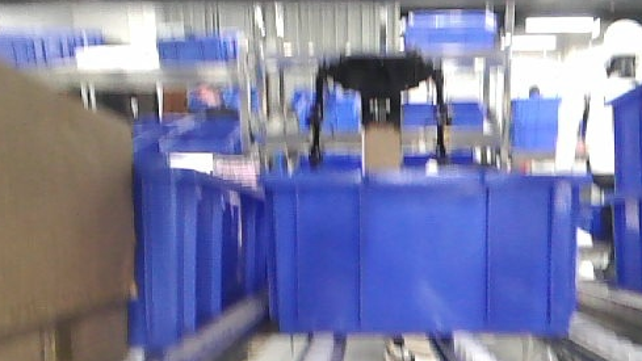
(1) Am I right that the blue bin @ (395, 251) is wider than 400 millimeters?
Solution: no
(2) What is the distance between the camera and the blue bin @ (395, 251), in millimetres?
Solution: 691
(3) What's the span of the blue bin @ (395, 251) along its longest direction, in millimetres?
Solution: 323
